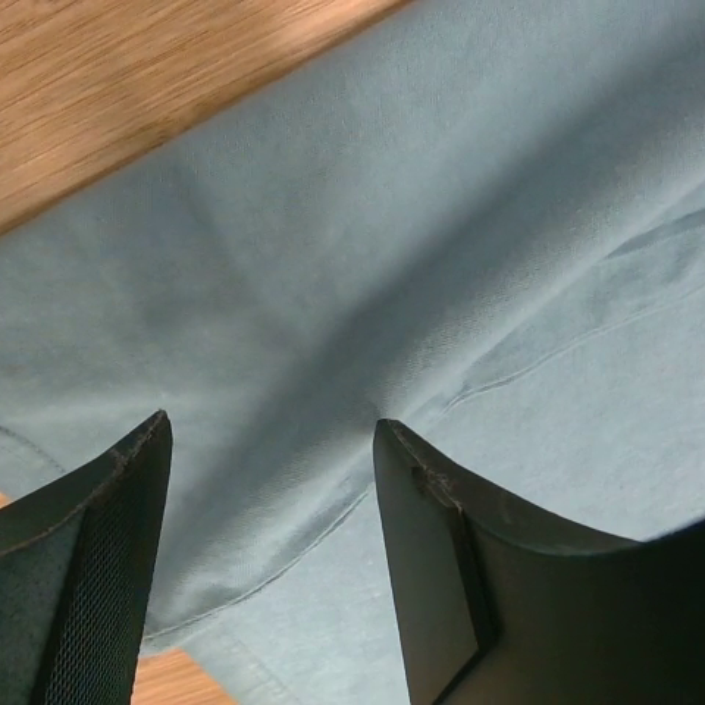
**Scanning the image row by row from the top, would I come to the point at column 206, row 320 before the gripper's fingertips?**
yes

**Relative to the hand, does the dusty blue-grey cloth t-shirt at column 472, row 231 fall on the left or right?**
right

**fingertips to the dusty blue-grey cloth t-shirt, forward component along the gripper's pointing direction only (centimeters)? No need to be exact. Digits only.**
5

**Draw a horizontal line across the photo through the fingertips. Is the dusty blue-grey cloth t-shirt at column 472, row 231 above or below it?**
above

